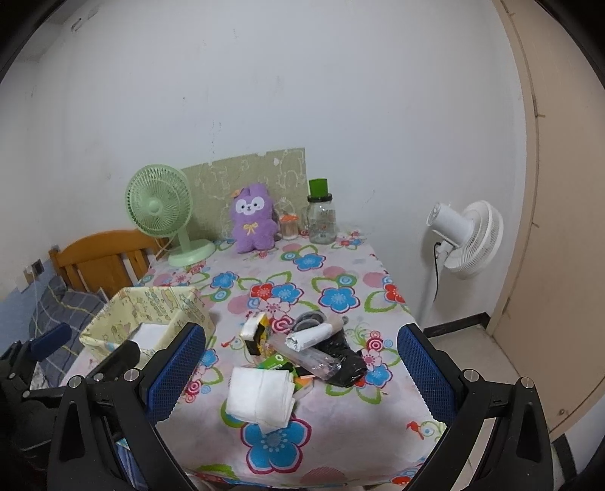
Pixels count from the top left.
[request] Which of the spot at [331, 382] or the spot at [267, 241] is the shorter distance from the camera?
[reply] spot at [331, 382]
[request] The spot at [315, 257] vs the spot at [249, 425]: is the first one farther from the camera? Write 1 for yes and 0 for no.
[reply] 1
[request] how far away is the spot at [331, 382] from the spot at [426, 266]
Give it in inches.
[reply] 32.0
